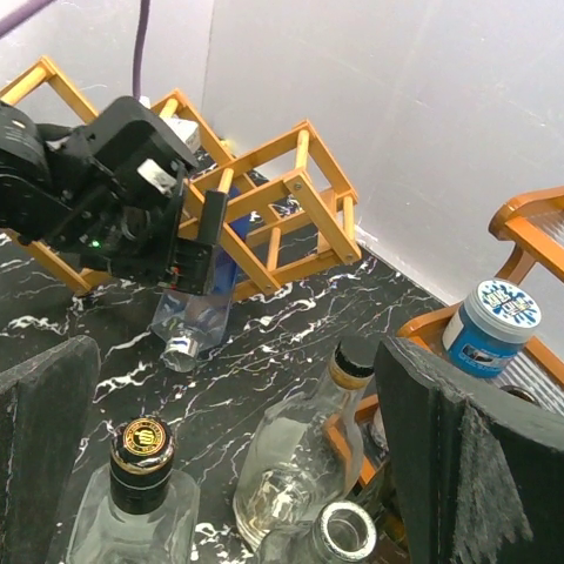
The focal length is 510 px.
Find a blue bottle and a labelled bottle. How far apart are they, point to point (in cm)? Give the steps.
Blue bottle: at (192, 316), depth ≈ 57.2 cm
Labelled bottle: at (299, 475), depth ≈ 38.7 cm
Gap in the image plane ≈ 15.4 cm
Depth gap = 57.2 - 38.7 = 18.5 cm
Total distance = √(gap in the image plane² + depth gap²) = √(15.4² + 18.5²) = 24.1 cm
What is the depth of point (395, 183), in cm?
79.5
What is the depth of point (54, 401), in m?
0.117
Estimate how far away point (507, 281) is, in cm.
47.0
